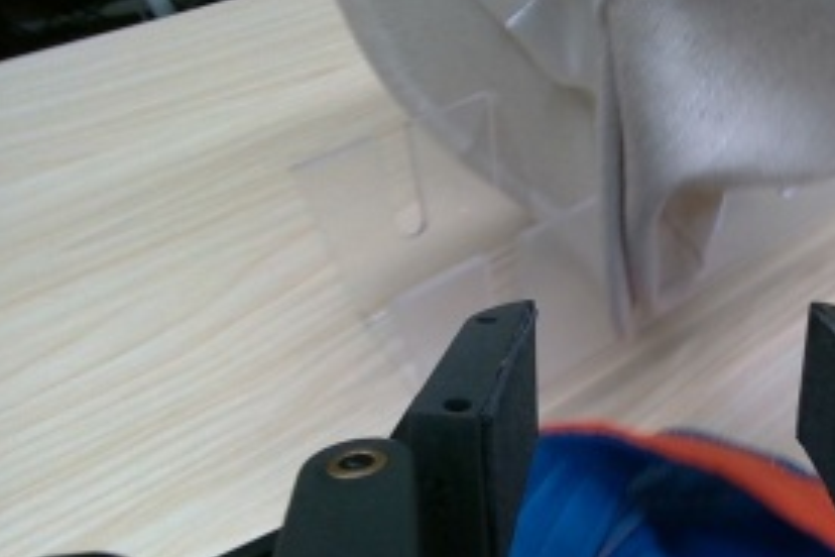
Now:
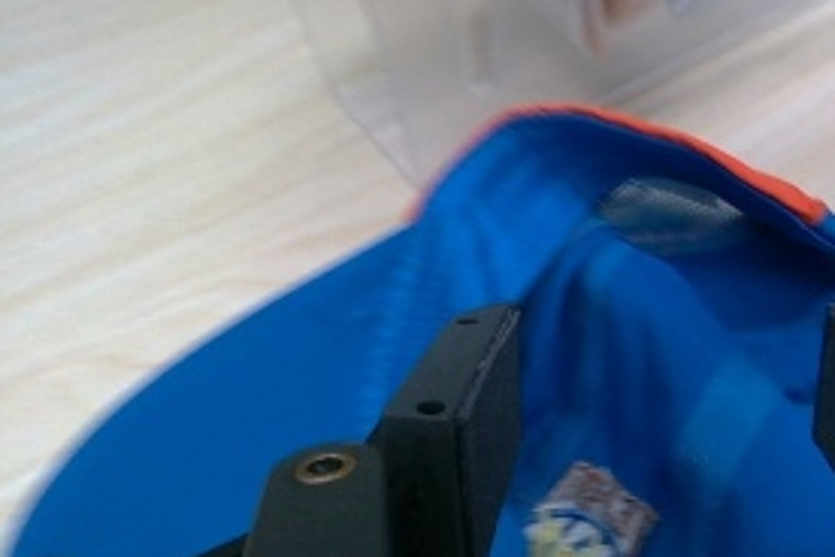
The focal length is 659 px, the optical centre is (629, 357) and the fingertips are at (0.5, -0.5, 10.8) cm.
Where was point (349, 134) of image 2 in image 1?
[376, 366]
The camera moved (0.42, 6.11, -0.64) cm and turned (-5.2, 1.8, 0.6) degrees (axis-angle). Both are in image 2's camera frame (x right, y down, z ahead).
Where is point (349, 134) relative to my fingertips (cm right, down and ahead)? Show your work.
In image 1: (376, 366)
Lens distortion: small
With the camera's turn undone = (376, 366) rotated by (5.2, -1.8, -0.6) degrees = (351, 309)
Shift in y = 309 - 134 = 175 px
Pixels from centre = 309 - 357 = -48 px
Depth = (focal length * move down - pixels from centre * move ahead) / shift = (659 * 6.11 - (-48) * (-0.64)) / 175 = (4026.49 - 30.72) / 175 = 3995.77 / 175 = 22.8 cm
Right of the camera = (x - centre x) * depth / focal length = (349 - 629) * 22.8 / 659 = -9.7 cm
Down from the camera = (y - centre y) * depth / focal length = (134 - 357) * 22.8 / 659 = -7.7 cm
From the fingertips = (right, down, depth) - fingertips = (-9.7, -7.7, 22.8) - (0.5, -0.5, 10.8) = (-10.2, -7.2, 12.0) cm
Between the fingers? no
